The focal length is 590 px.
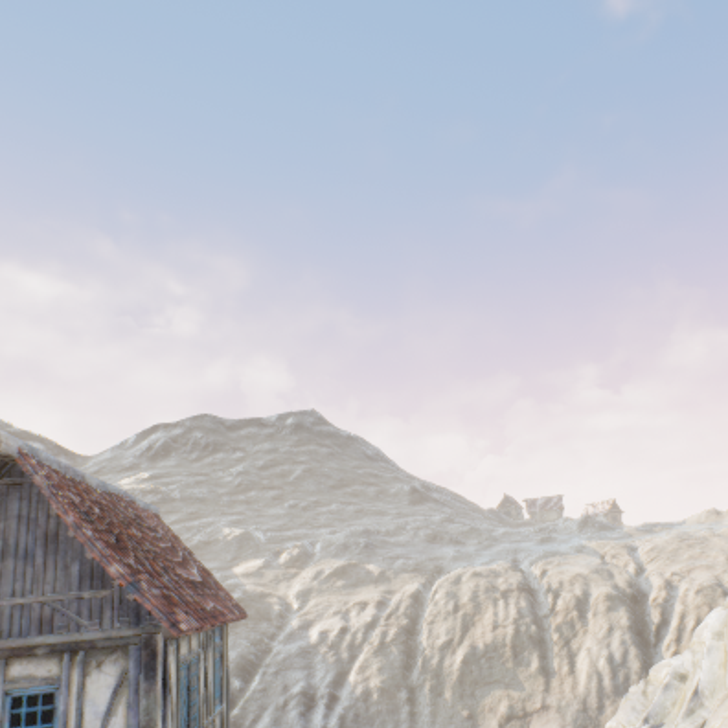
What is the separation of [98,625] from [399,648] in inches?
1368

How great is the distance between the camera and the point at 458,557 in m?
59.3

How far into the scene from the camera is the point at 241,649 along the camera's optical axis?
4070 centimetres

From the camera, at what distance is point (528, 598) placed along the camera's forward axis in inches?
1687

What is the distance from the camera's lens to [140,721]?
8471 mm

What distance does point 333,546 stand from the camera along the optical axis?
63949 millimetres

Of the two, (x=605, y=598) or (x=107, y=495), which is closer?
(x=107, y=495)

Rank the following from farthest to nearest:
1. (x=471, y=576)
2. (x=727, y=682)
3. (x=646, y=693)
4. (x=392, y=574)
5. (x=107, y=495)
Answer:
1. (x=392, y=574)
2. (x=471, y=576)
3. (x=646, y=693)
4. (x=727, y=682)
5. (x=107, y=495)

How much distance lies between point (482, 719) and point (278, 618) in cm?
2064

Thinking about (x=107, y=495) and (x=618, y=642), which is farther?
(x=618, y=642)

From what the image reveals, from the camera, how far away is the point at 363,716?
3194 centimetres

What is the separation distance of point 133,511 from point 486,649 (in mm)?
31484

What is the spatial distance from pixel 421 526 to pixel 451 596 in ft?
94.7

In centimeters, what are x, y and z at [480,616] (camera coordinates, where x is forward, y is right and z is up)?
(4119, 881, -1929)

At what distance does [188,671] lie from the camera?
10.4 meters

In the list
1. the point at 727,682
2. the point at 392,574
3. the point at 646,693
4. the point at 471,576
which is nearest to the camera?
the point at 727,682

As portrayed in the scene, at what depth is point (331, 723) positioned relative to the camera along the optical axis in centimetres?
3188

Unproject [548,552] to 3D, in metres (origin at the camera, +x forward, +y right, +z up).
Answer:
(54.82, 18.49, -19.22)

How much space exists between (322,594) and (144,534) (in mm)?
42374

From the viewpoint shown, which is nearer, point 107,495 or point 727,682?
point 107,495

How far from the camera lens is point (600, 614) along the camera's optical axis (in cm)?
3755

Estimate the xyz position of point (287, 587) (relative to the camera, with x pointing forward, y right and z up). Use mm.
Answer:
(53814, -6951, -21480)

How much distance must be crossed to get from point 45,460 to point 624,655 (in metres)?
34.7
